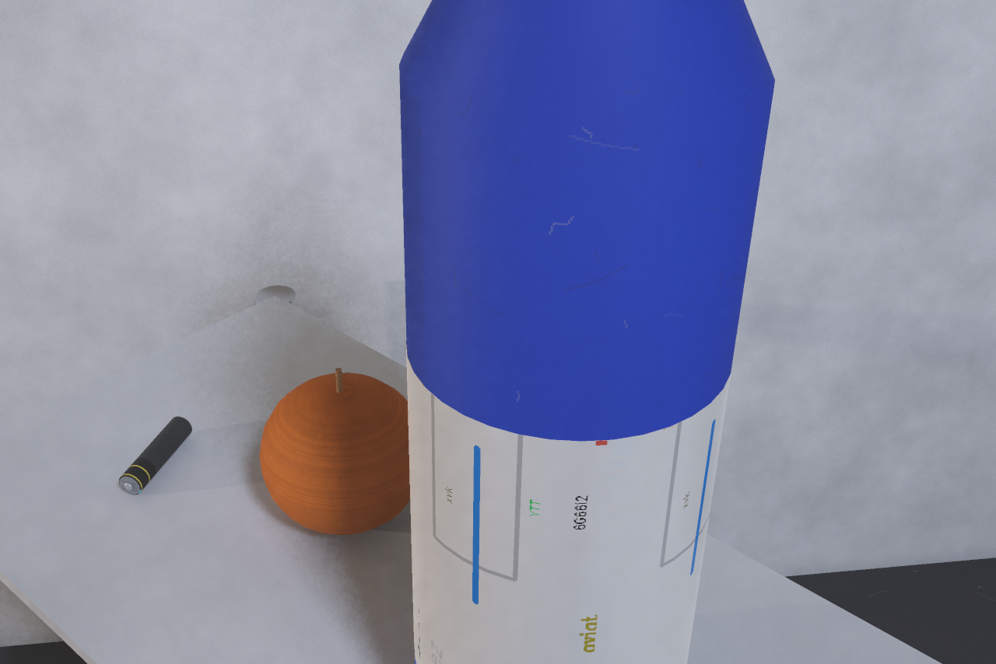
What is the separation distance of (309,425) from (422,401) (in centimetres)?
15.4

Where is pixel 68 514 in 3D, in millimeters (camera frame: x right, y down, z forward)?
(-178, 75, 488)

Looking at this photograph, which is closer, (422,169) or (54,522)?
(422,169)

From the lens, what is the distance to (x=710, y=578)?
1.520ft

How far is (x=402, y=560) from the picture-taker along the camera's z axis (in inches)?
18.46

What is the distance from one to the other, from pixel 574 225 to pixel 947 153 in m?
0.501

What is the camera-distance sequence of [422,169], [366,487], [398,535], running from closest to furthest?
[422,169] → [366,487] → [398,535]

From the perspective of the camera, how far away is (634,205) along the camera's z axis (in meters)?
0.250

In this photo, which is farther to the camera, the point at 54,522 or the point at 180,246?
the point at 180,246

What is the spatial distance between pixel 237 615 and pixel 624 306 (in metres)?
0.245

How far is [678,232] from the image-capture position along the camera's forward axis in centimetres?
25.8

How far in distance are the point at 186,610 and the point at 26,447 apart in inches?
5.27

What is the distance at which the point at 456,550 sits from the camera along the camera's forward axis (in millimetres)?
317

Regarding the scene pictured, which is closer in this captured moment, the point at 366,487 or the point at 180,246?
the point at 366,487

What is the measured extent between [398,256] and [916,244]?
0.313 metres

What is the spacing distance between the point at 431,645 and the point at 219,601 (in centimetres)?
13.1

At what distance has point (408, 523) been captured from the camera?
487mm

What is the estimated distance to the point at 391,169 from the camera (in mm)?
639

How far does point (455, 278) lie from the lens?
10.73 inches

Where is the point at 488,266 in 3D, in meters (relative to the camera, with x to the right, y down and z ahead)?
(-0.002, -0.015, 0.264)

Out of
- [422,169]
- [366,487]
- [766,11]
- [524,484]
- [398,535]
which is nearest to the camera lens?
[422,169]

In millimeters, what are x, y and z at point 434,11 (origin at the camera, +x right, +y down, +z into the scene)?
(-14, -72, 264)

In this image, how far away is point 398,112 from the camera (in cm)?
62.2
